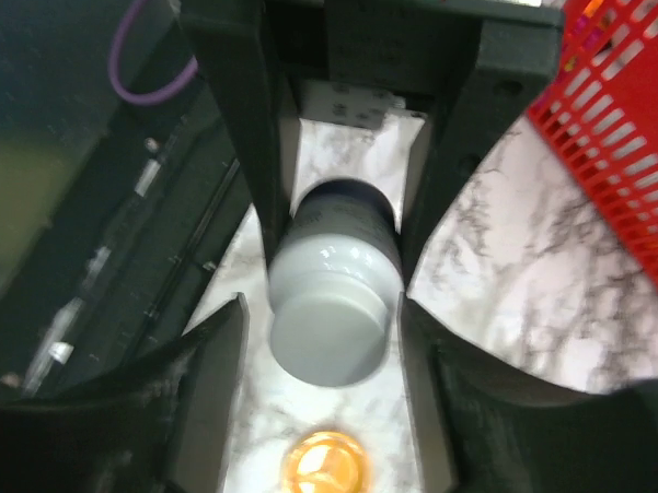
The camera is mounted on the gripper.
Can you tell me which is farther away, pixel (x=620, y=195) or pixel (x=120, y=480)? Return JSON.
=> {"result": "pixel (x=620, y=195)"}
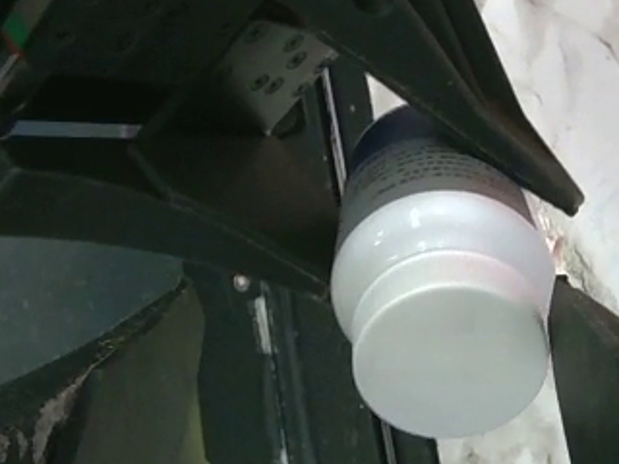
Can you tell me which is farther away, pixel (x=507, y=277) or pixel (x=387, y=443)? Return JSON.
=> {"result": "pixel (x=387, y=443)"}
